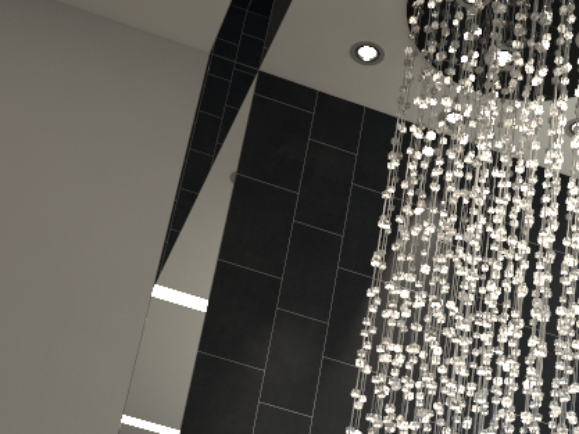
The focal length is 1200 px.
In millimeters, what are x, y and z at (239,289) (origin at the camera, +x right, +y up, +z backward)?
(-266, -385, -6362)

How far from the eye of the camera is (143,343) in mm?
6030

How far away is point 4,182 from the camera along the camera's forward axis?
623cm

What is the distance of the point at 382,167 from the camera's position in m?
7.06

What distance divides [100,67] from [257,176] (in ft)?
3.45

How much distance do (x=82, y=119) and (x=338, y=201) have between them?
1.48 metres

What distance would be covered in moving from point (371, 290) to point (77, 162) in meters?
1.89

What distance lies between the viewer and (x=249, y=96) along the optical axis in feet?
23.0

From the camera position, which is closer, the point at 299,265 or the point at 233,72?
the point at 299,265

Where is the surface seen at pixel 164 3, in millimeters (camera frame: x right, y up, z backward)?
(-688, 1145, -6784)

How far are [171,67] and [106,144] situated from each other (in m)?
0.67

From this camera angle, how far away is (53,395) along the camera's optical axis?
18.8ft

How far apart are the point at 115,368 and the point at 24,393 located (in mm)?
480

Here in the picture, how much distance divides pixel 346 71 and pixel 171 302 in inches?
69.2

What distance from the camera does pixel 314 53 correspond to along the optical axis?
6929mm

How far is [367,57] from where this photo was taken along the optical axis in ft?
22.7

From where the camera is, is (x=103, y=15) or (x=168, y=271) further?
(x=103, y=15)

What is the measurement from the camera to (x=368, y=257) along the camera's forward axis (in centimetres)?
672

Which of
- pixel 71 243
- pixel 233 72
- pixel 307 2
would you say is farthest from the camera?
pixel 233 72

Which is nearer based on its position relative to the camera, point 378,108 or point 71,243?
point 71,243

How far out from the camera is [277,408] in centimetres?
609

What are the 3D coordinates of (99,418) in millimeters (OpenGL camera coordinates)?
(-931, -979, -5754)

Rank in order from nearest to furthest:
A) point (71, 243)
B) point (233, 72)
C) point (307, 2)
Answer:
point (71, 243) → point (307, 2) → point (233, 72)
